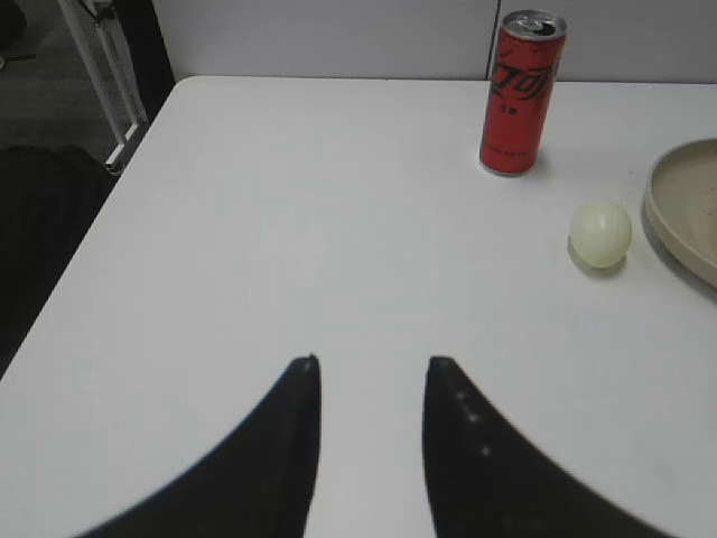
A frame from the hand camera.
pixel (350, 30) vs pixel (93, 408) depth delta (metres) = 0.25
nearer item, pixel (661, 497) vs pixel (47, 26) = pixel (661, 497)
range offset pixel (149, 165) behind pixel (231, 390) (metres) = 0.18
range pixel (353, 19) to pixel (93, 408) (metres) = 0.47
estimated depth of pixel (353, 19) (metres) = 0.62
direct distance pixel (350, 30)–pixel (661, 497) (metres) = 0.53
